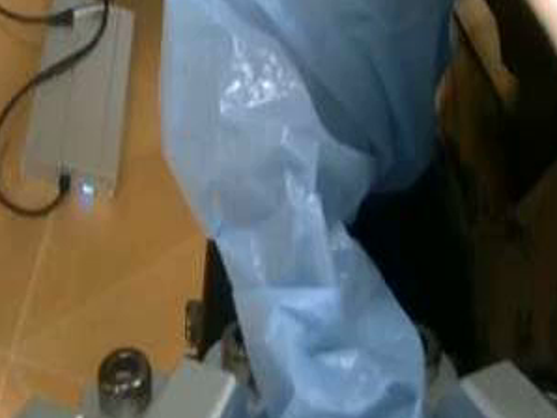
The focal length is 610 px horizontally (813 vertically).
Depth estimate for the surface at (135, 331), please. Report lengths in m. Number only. 0.833
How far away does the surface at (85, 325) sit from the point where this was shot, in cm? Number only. 81.0
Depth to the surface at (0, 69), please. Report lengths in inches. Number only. 35.5
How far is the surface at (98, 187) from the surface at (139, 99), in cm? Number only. 15.5
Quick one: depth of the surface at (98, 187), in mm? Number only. 873
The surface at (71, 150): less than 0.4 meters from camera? No.
